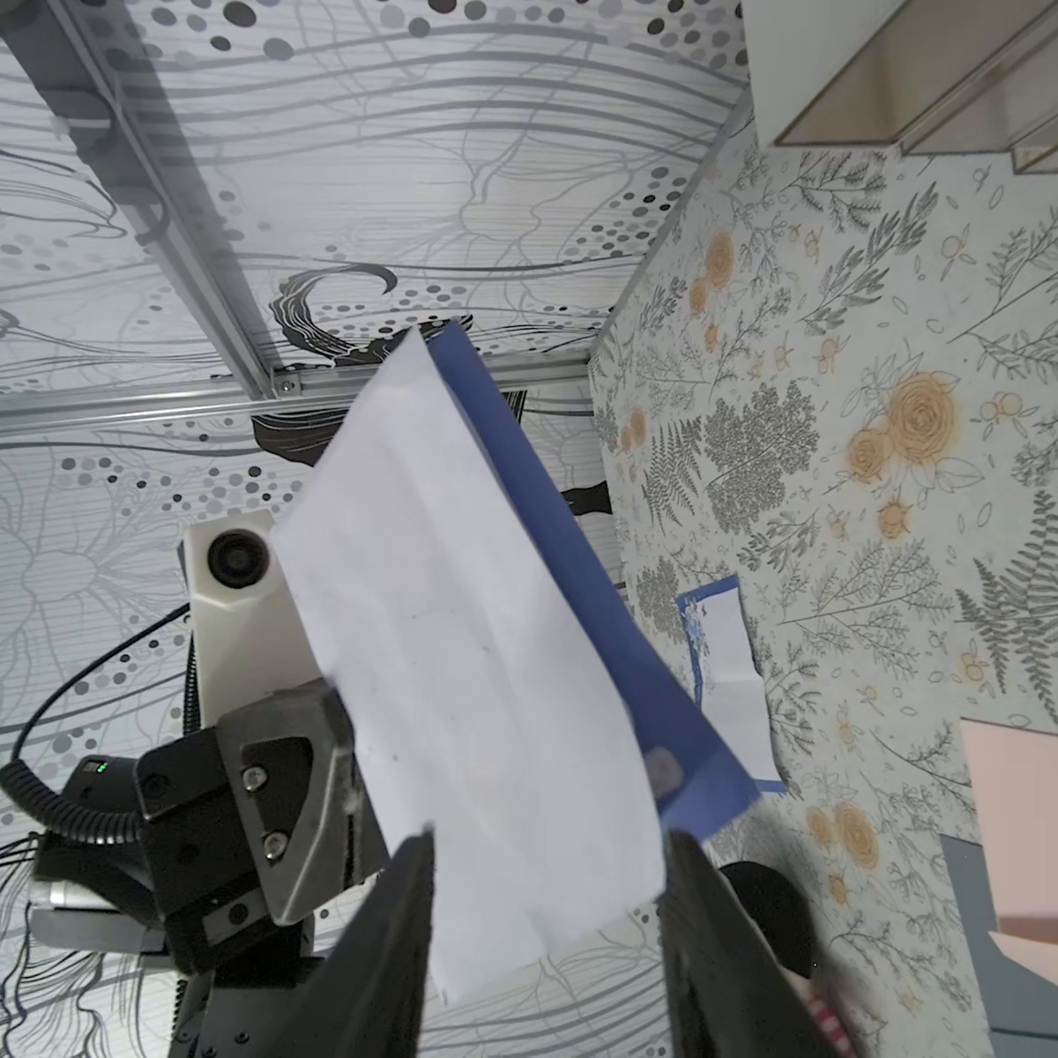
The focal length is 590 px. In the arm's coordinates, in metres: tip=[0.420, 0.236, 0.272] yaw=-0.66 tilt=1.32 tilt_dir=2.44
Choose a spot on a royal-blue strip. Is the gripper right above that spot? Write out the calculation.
Royal-blue strip: at (579, 567)
Spot straight below the gripper: (726, 826)
Error right in the picture ≈ -0.038 m
Error up in the picture ≈ 0.030 m
Picture right, in the arm's axes = (cos(yaw), sin(yaw)) = (cos(-0.66), sin(-0.66)) = (0.790, -0.613)
Picture up, in the arm's axes = (-sin(yaw), cos(yaw)) = (0.613, 0.790)
Move = error right × picture right + error up × picture up = -0.038 × (0.790, -0.613) + 0.030 × (0.613, 0.790) = (-0.012, 0.047) m
New position = tip + move = (0.420, 0.236) + (-0.012, 0.047) = (0.408, 0.283) m
Length of the move = √((-0.012)² + 0.047²) = 0.049 m
Lined up (within 0.02 m)? 0.049 ≥ 0.02, so no
